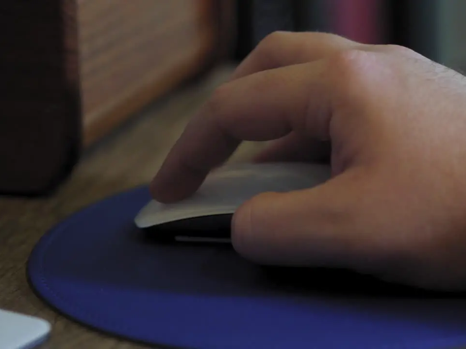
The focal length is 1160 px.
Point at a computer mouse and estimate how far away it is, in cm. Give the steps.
Location: (224, 200)
Endpoints: (144, 230), (326, 165)
Size in the image = sqrt((326 - 144)^2 + (230 - 165)^2) = 193 px
Actual size: about 7.6 cm
Depth = focal length * actual size / size in the image = 1160 * 7.6 / 193 = 45.7 cm
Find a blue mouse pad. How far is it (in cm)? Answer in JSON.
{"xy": [247, 295], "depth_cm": 40.4}
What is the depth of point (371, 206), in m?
0.391
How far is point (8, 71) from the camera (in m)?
0.498
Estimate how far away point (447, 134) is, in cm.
40.1
